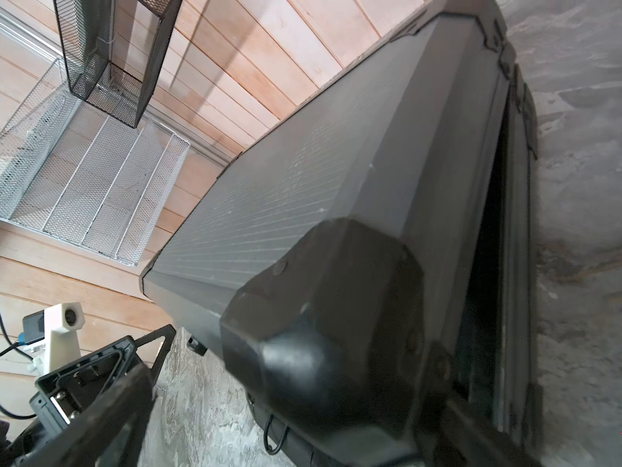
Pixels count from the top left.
Depth to the point at <437, 112>, please. Answer in a sentence.

It's 100 millimeters away.

camera to the point at <329, 53> longer than camera to the point at <548, 82>? Yes or no?

Yes

What is the distance between the camera and the point at <562, 190>? Tell me briefly.

Looks like 170 millimeters.

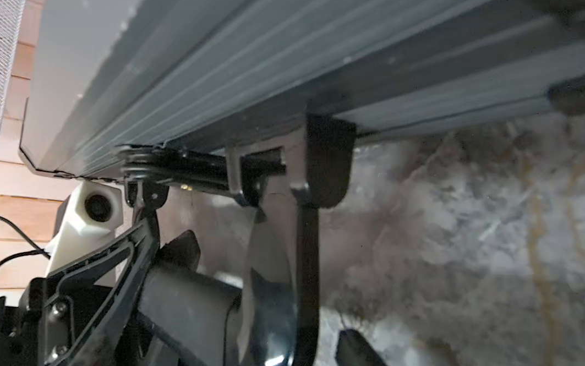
Depth to the point at <391, 251>, please. Answer in a sentence.

It's 119 millimeters away.

camera to the point at <377, 289> longer than camera to the point at <558, 295>? Yes or no?

Yes

What is the distance between the camera and the point at <418, 158>? Tell me briefly.

Looks like 115 millimeters.

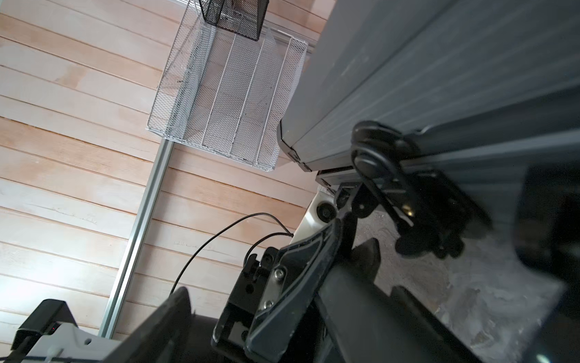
Depth to the point at <224, 140>, please. Answer in a sentence.

It's 584 millimeters away.

camera to the point at <348, 44> longer than camera to the point at <258, 153>? Yes or no?

No

What is the distance between the camera and the point at <500, 342>? Tell me briefly.

Looks like 154 millimeters.

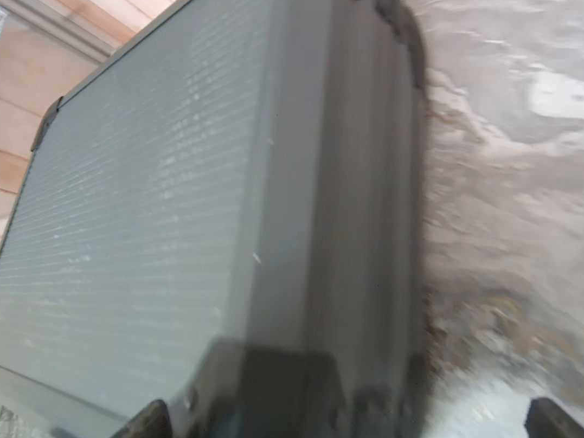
Depth to the point at <62, 119>, please. Answer in a sentence.

It's 334 millimeters away.

camera to the point at <73, 187> longer than camera to the point at <180, 96>? Yes or no?

Yes

What is the distance between the camera and the point at <377, 122>? Tell me briefly.

Looks like 139 millimeters.

